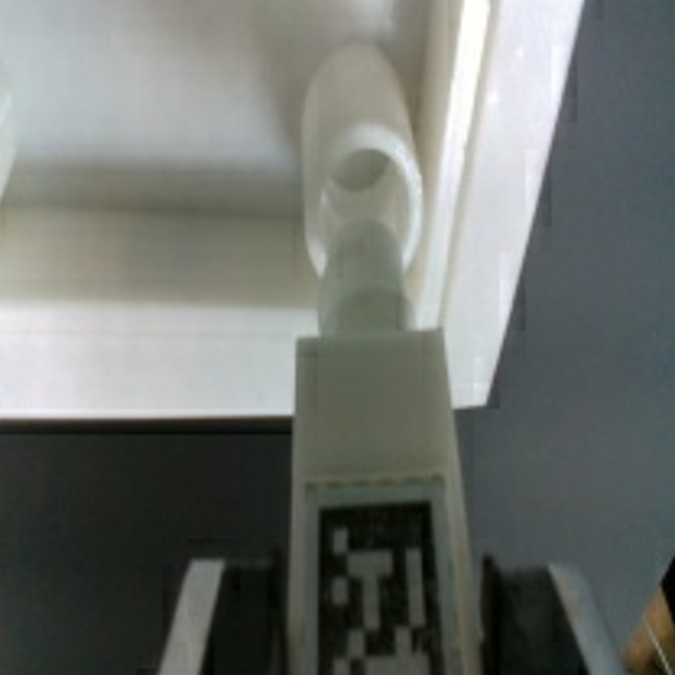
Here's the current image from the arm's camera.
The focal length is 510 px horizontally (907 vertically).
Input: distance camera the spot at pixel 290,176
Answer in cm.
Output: The z-distance from the camera to the spot at pixel 290,176 is 16.0 centimetres.
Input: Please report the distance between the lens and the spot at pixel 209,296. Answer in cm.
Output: Measured from the camera, the spot at pixel 209,296 is 14.9 centimetres away.
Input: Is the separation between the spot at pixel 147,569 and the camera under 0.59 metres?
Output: yes
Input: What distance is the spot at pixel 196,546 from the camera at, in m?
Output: In this image, the depth of the spot at pixel 196,546 is roughly 0.239 metres.
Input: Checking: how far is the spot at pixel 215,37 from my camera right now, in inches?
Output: In camera coordinates, the spot at pixel 215,37 has a depth of 5.6 inches.
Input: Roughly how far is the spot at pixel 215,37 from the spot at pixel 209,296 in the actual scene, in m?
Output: Going straight from the spot at pixel 215,37 to the spot at pixel 209,296 covers 0.041 metres.
